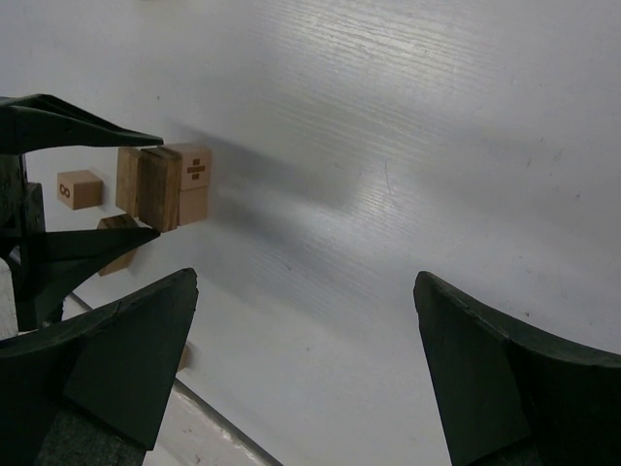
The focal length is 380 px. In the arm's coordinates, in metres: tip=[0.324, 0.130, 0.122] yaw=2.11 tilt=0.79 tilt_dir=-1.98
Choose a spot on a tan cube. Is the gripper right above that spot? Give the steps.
Tan cube: pixel (79, 188)
Where the gripper would land: (400, 221)
Offset right in the picture ≈ -0.321 m
Offset up in the picture ≈ 0.001 m
Picture right, in the arm's axes = (cos(yaw), sin(yaw)) = (cos(2.11), sin(2.11)) = (-0.513, 0.858)
Picture up, in the arm's axes = (-sin(yaw), cos(yaw)) = (-0.858, -0.513)
Move = offset right · picture right + offset up · picture up = -0.321 · (-0.513, 0.858) + 0.001 · (-0.858, -0.513) = (0.164, -0.276) m
Target = tip + move = (0.324, 0.130) + (0.164, -0.276) = (0.488, -0.146) m
Distance to move = √(0.164² + (-0.276)²) = 0.321 m
Lined up (within 0.02 m)? 0.321 ≥ 0.02, so no
